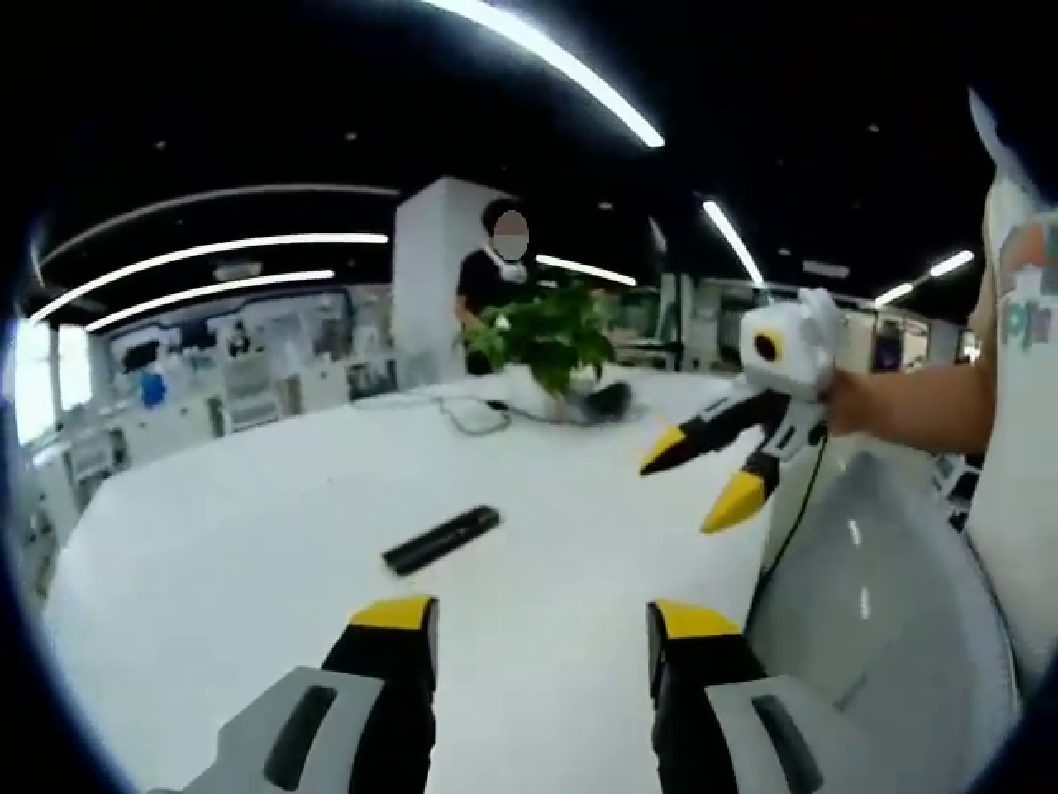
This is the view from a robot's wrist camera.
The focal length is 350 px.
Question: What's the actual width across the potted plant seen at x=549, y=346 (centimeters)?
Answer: 30.9cm.

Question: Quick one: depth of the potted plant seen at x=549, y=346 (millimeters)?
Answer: 774mm.

